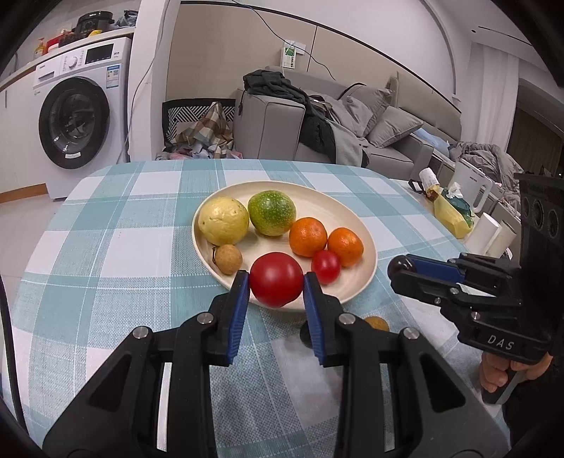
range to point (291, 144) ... 1.17 m
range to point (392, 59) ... 1.73 m
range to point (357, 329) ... 0.07 m
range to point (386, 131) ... 1.52 m
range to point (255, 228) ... 0.31 m
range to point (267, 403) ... 0.13 m
